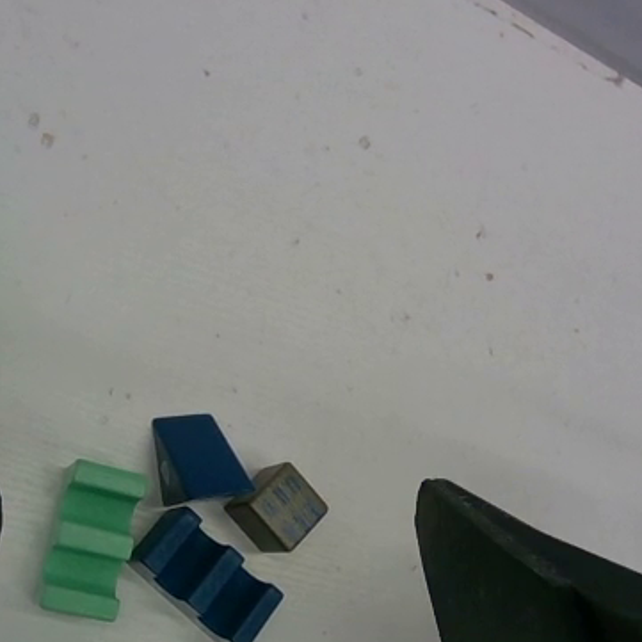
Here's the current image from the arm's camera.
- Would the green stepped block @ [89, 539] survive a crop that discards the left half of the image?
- no
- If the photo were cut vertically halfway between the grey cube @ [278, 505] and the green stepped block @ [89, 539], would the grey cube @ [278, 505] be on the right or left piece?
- right
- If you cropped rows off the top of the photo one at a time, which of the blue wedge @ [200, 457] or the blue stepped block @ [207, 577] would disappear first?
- the blue wedge
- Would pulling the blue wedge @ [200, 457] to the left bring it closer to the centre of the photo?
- no
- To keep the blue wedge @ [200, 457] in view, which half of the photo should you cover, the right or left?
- right
